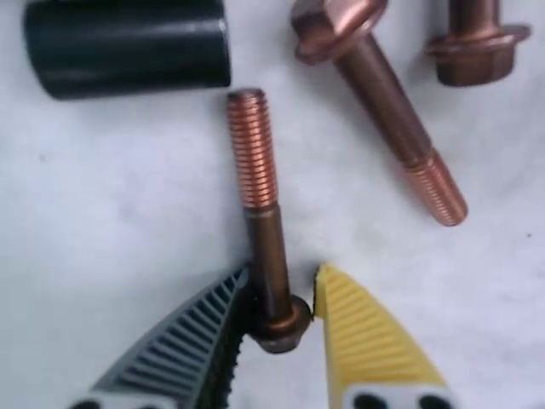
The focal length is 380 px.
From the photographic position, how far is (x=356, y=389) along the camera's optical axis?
79 mm

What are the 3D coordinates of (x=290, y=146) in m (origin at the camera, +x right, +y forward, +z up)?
(0.004, 0.099, 0.015)

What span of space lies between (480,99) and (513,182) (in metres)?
0.031

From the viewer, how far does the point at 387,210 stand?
4.48 inches

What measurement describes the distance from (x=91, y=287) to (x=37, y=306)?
0.053 feet

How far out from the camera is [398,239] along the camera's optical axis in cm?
12.0

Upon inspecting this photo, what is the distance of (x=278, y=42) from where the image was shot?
0.085 metres

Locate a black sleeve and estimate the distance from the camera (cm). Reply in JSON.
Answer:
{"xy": [129, 47], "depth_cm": 7.0}

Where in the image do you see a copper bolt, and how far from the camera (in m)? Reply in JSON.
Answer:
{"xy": [258, 187], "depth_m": 0.097}

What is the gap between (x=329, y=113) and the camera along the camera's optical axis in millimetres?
96

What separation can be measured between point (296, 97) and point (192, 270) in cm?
5.7

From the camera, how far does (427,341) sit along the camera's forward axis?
0.480ft

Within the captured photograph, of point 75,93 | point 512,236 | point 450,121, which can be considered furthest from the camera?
point 512,236

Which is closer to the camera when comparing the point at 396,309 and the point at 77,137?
the point at 77,137

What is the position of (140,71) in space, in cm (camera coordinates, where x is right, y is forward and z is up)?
(-2.5, 7.2, 2.5)

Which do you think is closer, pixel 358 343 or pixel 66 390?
pixel 358 343

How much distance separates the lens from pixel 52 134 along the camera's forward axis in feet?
0.284

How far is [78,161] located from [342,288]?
77 mm

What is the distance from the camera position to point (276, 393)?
0.149 metres
